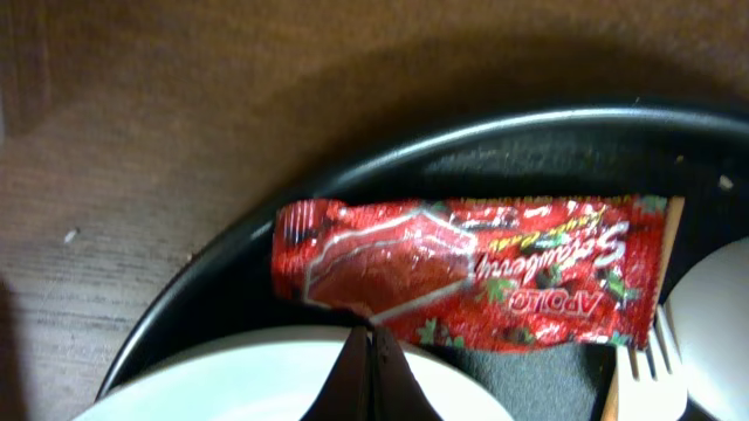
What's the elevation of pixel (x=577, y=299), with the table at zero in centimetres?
It's 1.5 centimetres up.
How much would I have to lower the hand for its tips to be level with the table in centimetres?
I'd estimate 4.9 centimetres.
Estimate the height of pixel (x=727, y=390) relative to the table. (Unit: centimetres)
It's 3.3 centimetres up.
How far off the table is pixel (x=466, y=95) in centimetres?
It's 0.0 centimetres up.
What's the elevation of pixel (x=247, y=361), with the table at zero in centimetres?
Its height is 3.0 centimetres.
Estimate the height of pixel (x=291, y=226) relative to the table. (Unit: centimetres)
It's 2.2 centimetres up.
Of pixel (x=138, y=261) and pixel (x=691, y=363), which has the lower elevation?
It's pixel (x=138, y=261).
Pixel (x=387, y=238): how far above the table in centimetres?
It's 1.6 centimetres up.
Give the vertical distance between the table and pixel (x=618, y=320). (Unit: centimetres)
Its height is 1.7 centimetres.
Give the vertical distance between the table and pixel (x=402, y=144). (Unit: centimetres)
It's 2.1 centimetres up.
